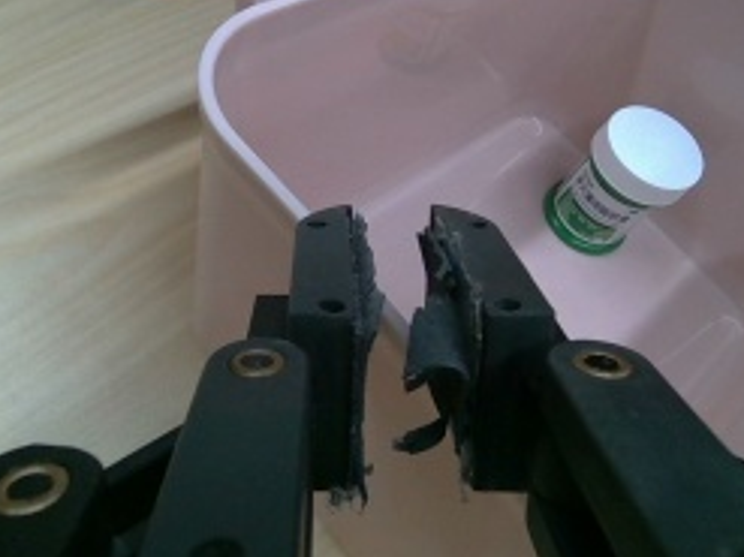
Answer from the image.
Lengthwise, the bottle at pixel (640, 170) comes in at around 6.6 centimetres.
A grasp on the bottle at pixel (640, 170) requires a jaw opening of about 3.2 centimetres.
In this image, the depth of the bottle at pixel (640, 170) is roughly 24.2 centimetres.
